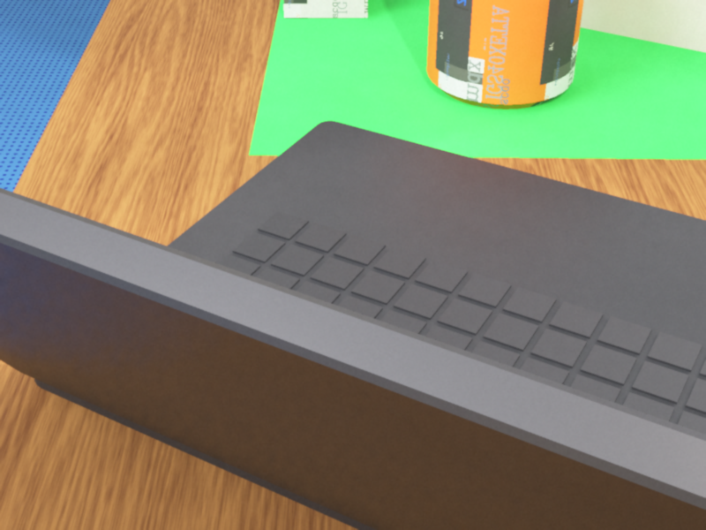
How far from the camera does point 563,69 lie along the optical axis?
0.56m

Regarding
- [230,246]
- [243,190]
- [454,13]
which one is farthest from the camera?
[454,13]

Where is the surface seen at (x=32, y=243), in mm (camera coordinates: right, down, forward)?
(-47, -3, 150)

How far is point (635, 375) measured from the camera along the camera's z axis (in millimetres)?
370

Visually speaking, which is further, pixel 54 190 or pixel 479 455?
pixel 54 190

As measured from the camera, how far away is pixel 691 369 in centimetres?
37.1

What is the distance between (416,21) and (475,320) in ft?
1.05

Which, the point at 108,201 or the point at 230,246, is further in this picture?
the point at 108,201

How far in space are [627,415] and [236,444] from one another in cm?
17.0

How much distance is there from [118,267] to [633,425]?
7.2 cm

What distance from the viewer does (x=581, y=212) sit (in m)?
0.46

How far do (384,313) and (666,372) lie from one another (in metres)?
0.11

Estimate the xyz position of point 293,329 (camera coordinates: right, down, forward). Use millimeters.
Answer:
(-8, 8, 133)

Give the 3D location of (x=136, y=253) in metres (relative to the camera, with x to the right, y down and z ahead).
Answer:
(-0.030, -0.002, 0.145)

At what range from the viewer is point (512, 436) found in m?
0.12

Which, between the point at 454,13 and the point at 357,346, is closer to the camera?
the point at 357,346

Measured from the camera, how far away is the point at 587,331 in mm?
389

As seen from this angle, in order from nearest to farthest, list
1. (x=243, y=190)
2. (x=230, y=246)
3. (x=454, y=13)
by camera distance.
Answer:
(x=230, y=246), (x=243, y=190), (x=454, y=13)

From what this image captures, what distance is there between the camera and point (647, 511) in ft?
0.41

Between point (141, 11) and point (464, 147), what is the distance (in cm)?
26.7

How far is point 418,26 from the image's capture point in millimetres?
655

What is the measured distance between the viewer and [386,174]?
1.588 feet

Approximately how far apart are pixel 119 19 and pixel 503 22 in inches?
10.56
